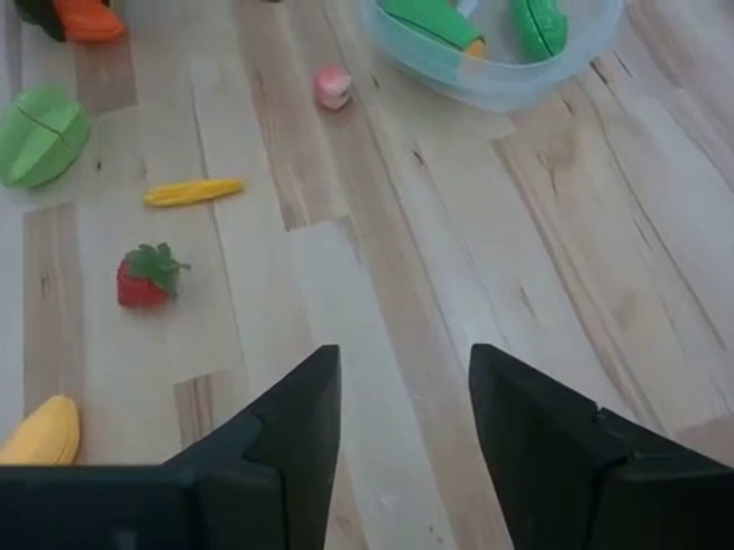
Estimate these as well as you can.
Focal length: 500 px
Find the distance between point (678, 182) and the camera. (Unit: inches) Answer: 13 in.
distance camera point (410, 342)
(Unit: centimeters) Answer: 30 cm.
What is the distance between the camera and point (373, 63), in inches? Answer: 15 in.
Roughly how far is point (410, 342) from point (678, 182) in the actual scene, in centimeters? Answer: 21 cm.
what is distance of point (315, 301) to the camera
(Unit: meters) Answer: 0.31 m.
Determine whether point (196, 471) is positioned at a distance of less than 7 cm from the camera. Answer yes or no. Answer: Yes.
